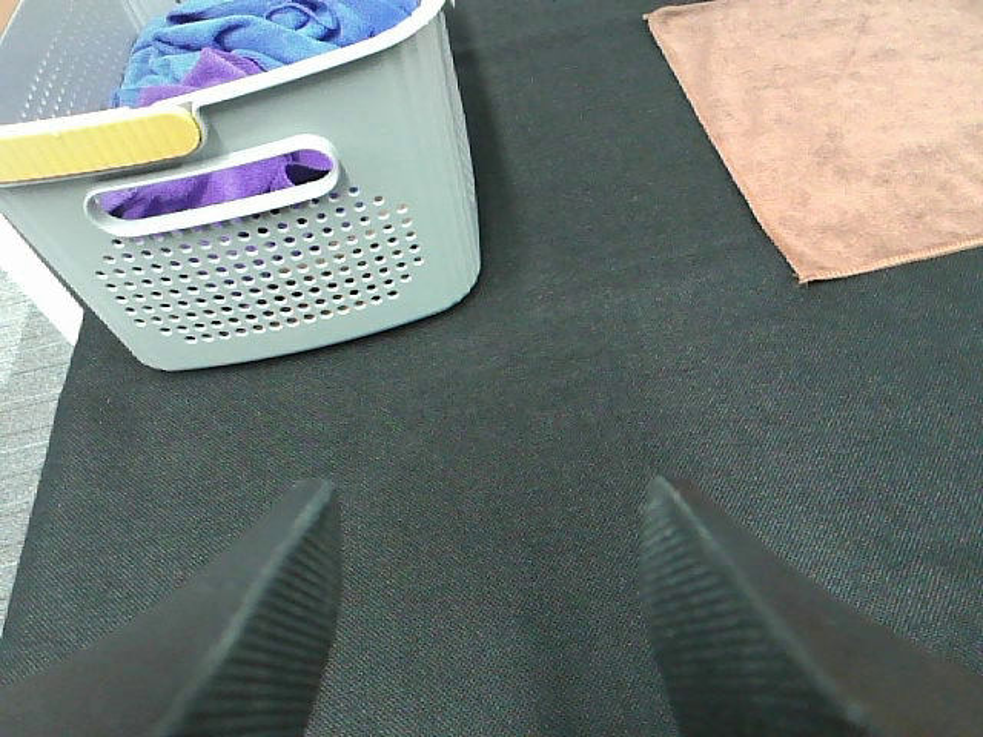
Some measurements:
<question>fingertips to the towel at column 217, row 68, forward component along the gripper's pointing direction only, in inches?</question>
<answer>14.3 inches ahead.</answer>
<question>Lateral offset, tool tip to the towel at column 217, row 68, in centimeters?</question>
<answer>My estimate is 15.0 centimeters to the left.</answer>
